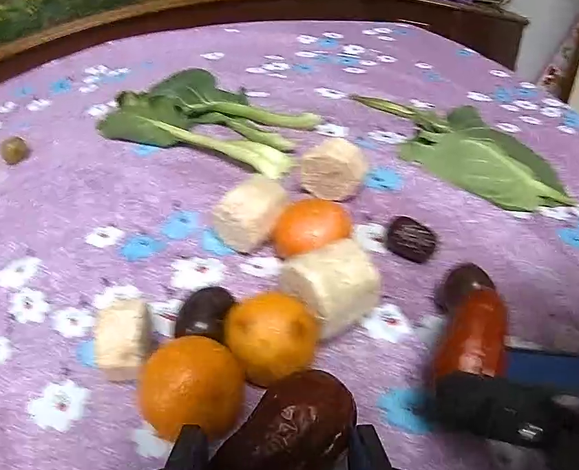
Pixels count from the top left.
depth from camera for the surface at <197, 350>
~12.6 cm
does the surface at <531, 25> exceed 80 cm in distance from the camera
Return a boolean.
True
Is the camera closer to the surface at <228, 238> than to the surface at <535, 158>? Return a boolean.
True
